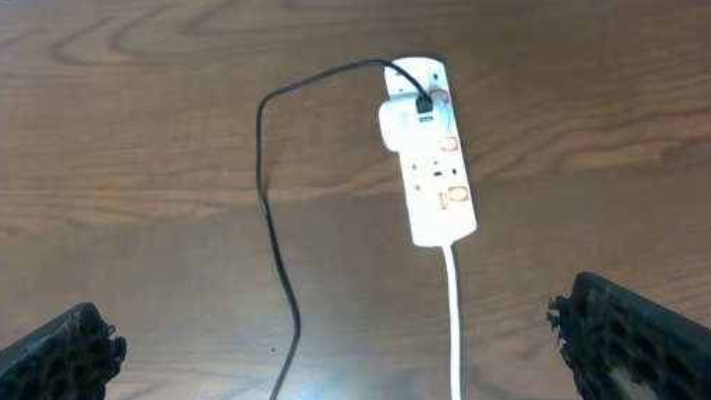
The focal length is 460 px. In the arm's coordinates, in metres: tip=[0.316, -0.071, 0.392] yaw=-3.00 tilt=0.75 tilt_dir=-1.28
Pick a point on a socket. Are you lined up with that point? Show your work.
Socket: at (436, 168)
Going straight down, the gripper lands at: (375, 310)
Gap right in the picture ~ 0.068 m
Gap up in the picture ~ 0.141 m
Picture right, in the arm's axes = (cos(yaw), sin(yaw)) = (cos(-3.00), sin(-3.00)) = (-0.990, -0.141)
Picture up, in the arm's axes = (-sin(yaw), cos(yaw)) = (0.141, -0.990)
Move = gap right * picture right + gap up * picture up = 0.068 * (-0.990, -0.141) + 0.141 * (0.141, -0.990) = (-0.047, -0.149) m
New position = tip + move = (0.316, -0.071) + (-0.047, -0.149) = (0.269, -0.220) m
Length of the move = sqrt((-0.047)**2 + (-0.149)**2) = 0.156 m
Lined up (within 0.02 m)? 0.156 >= 0.02, so no
